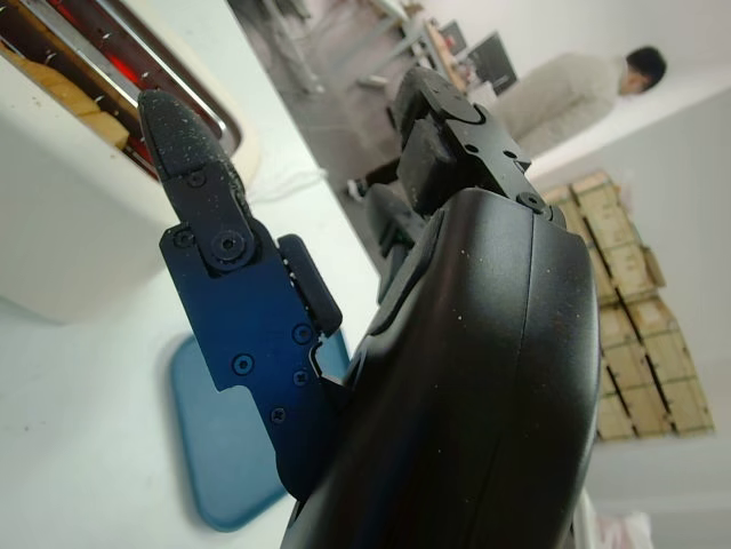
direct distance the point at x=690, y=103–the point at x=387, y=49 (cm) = 229.8
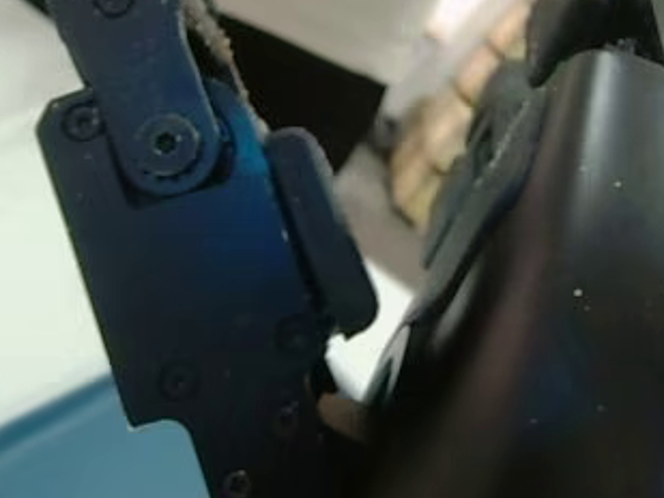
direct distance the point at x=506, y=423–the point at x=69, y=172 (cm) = 5.2
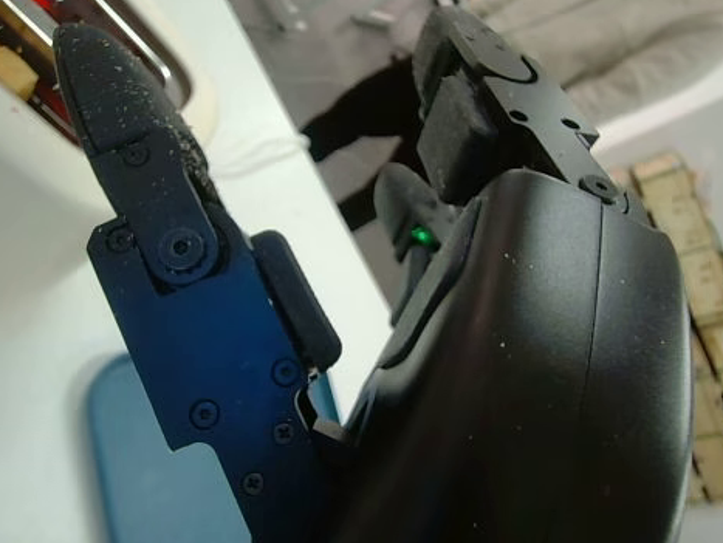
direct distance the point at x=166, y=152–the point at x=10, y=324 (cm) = 26.0
